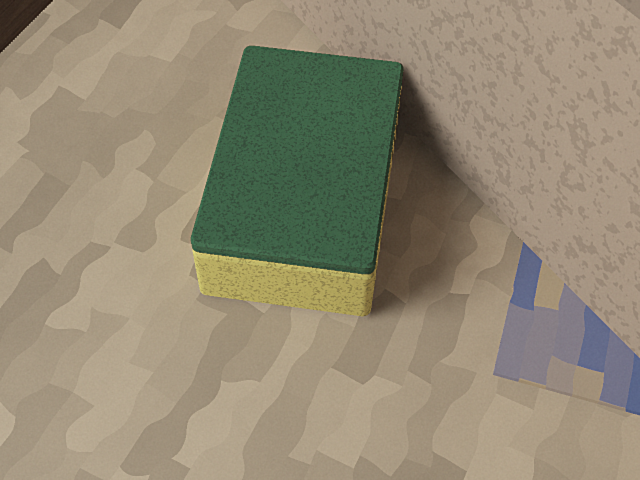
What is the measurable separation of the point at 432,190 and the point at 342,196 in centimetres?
5.9

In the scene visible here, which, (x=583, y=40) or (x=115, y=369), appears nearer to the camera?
(x=583, y=40)

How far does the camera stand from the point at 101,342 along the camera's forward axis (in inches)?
13.10

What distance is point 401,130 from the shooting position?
39.0 cm

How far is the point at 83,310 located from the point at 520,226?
0.537 ft

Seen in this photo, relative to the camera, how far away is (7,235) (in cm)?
35.9

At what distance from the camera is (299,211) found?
0.323m

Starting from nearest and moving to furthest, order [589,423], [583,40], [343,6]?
[583,40], [589,423], [343,6]

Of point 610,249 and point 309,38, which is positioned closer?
point 610,249

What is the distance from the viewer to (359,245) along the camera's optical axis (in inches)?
12.41

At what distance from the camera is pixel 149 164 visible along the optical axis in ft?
1.244

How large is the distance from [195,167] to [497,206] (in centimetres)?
12.0

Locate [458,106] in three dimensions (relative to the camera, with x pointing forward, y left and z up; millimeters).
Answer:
(348, -51, 49)

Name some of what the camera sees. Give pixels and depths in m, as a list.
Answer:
- sponge [300,181]: 0.331 m

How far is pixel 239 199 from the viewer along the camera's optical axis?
12.83 inches

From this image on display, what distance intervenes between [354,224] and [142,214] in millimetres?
92

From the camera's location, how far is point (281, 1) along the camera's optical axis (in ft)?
1.427

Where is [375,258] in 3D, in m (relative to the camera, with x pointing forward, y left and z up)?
(0.313, -0.018, -0.006)
